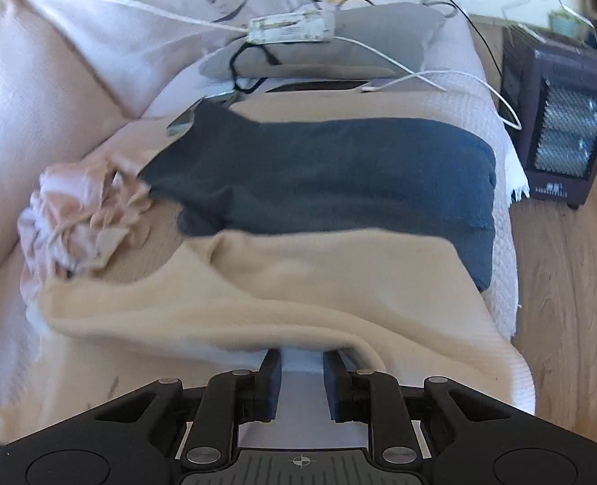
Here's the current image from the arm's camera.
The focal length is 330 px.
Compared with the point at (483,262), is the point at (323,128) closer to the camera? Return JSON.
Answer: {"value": false}
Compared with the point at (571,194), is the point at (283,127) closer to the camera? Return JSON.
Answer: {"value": true}
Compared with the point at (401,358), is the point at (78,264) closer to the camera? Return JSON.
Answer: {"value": false}
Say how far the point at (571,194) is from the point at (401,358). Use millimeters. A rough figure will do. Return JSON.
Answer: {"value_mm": 877}
